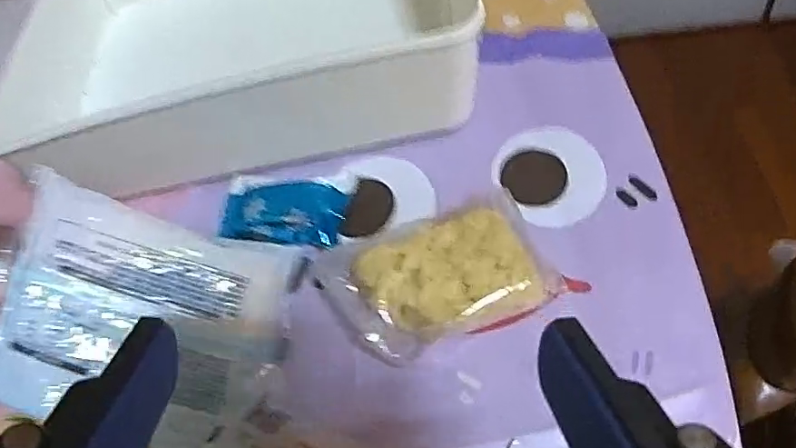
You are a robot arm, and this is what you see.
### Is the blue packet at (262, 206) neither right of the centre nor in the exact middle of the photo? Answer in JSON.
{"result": "yes"}

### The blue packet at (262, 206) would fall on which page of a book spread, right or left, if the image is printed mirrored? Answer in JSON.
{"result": "right"}

